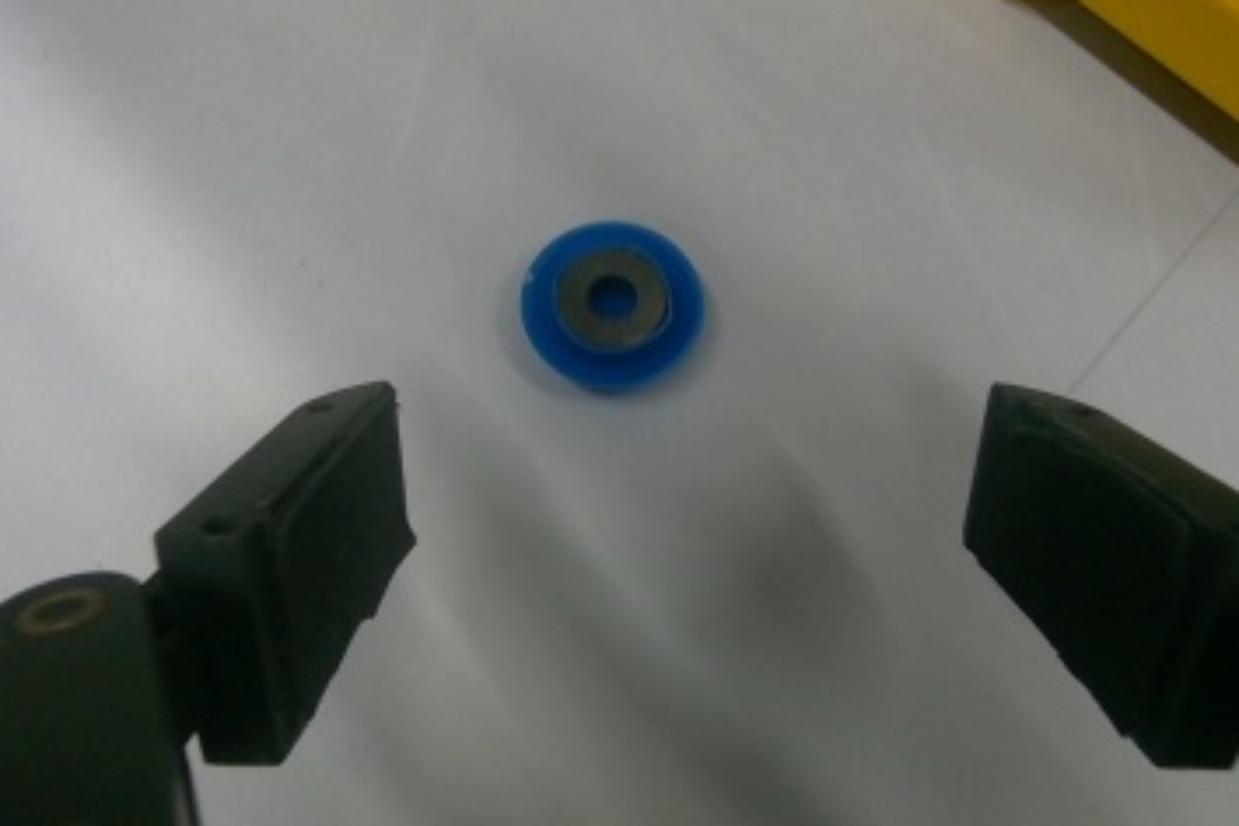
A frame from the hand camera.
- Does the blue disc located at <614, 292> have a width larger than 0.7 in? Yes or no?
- yes
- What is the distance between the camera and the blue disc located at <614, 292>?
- I'd say 12.3 cm.
